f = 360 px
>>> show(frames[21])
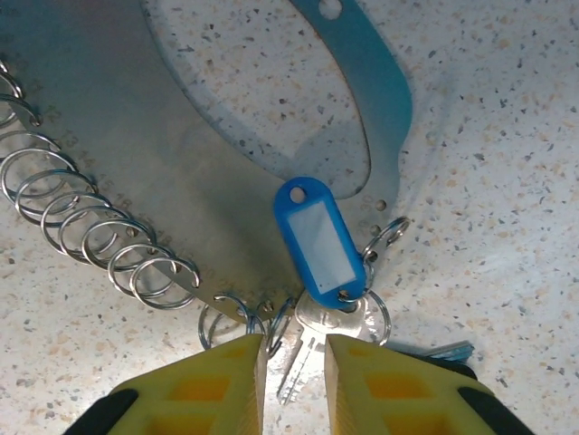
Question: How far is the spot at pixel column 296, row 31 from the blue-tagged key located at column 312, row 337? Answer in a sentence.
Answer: A straight line from the spot at pixel column 296, row 31 to the blue-tagged key located at column 312, row 337 would be 0.114 m long.

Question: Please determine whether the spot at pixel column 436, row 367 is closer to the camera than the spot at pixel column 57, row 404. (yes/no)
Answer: Yes.

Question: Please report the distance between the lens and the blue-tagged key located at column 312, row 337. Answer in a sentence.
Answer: From the viewpoint of this photo, the blue-tagged key located at column 312, row 337 is 0.135 m away.

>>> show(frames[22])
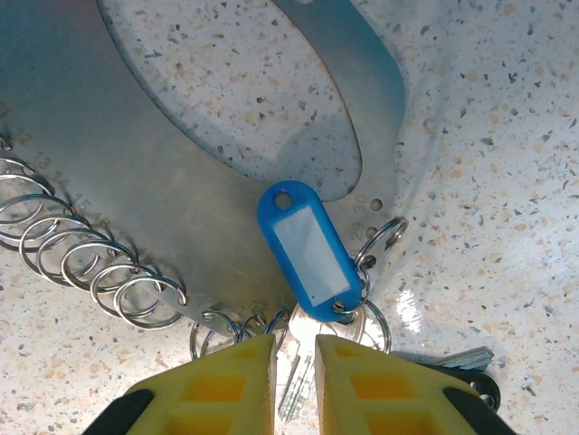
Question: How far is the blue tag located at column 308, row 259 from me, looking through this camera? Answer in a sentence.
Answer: The z-distance from the camera to the blue tag located at column 308, row 259 is 0.116 m.

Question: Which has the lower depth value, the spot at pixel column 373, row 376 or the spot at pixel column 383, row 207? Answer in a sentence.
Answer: Of the spot at pixel column 373, row 376 and the spot at pixel column 383, row 207, the one in front from the camera's view is the spot at pixel column 373, row 376.

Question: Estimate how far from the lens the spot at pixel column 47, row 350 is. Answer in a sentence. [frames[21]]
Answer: Along the camera's viewing axis, the spot at pixel column 47, row 350 is 0.126 m out.

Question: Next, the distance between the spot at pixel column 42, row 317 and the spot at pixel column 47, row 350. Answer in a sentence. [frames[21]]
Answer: From the spot at pixel column 42, row 317 to the spot at pixel column 47, row 350 it is 0.012 m.

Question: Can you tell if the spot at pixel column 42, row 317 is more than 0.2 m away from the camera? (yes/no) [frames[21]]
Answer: No.

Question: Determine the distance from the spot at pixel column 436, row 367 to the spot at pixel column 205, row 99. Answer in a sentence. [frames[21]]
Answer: The 3D distance between the spot at pixel column 436, row 367 and the spot at pixel column 205, row 99 comes to 0.110 m.

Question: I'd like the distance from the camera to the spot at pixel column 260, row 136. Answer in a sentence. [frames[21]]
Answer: The spot at pixel column 260, row 136 sits 0.129 m from the camera.

